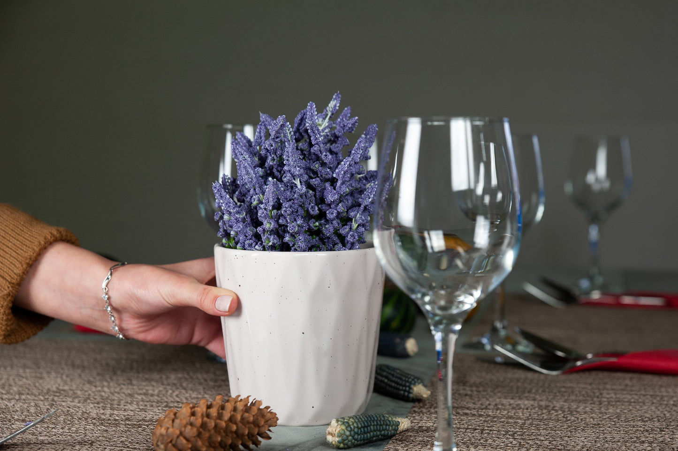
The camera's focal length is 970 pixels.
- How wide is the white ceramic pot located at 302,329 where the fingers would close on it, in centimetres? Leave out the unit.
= 12.0
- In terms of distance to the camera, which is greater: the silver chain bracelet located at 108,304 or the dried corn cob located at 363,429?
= silver chain bracelet
